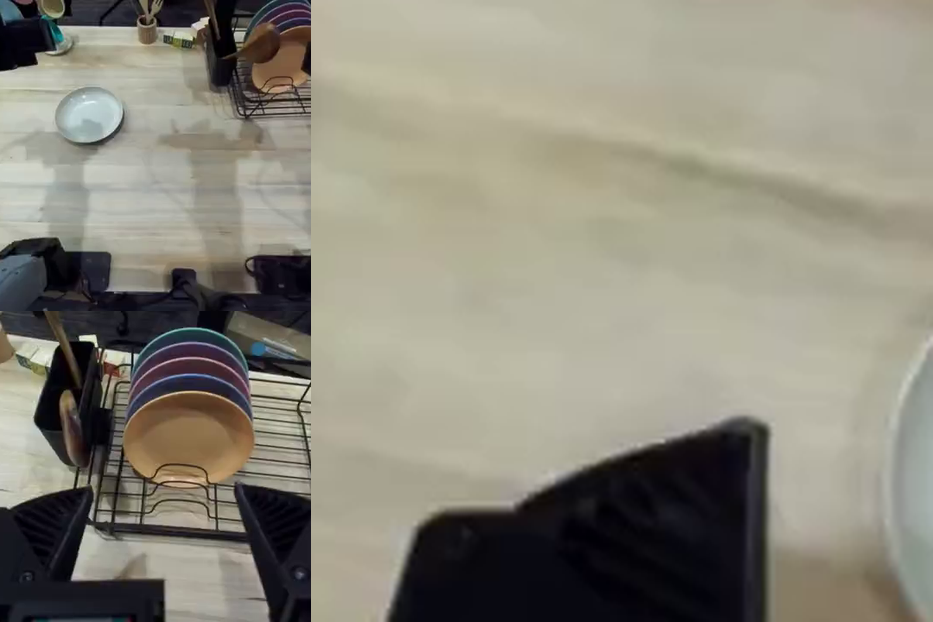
Q1. What is the depth value of the point at column 831, row 142?
1: 0.293 m
2: 0.483 m
3: 0.178 m
A1. 2

Q2. What is the depth value of the point at column 694, row 383?
1: 1.434 m
2: 0.260 m
3: 0.459 m
4: 0.812 m
A2. 3

Q3. What is the depth value of the point at column 711, row 194?
1: 0.481 m
2: 1.057 m
A3. 1

Q4. What is the depth value of the point at column 347, row 327?
1: 0.482 m
2: 0.682 m
3: 0.341 m
A4. 1

Q5. What is the depth value of the point at column 642, row 431?
1: 0.884 m
2: 0.456 m
A5. 2

Q6. What is the depth value of the point at column 601, row 238?
1: 1.033 m
2: 0.481 m
A6. 2

Q7. In this photo, does the point at column 443, row 407 lie less than 0.8 m from the point the shot was taken from?
1: Yes
2: No
A7. 1

